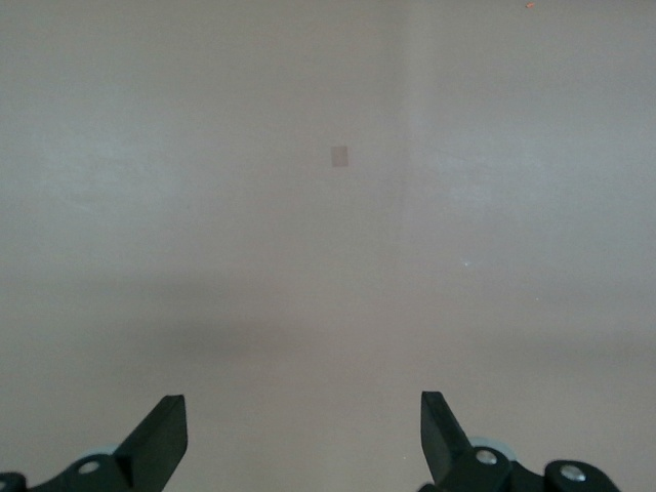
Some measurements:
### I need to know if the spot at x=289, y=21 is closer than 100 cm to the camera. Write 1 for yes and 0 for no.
1

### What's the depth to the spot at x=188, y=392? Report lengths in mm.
approx. 615 mm

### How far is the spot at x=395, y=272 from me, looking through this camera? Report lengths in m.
approx. 0.591 m

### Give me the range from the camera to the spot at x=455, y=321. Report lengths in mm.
approx. 595 mm

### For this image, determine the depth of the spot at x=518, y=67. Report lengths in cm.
approx. 55.7 cm

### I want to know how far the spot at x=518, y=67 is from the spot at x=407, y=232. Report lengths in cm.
approx. 27.9 cm

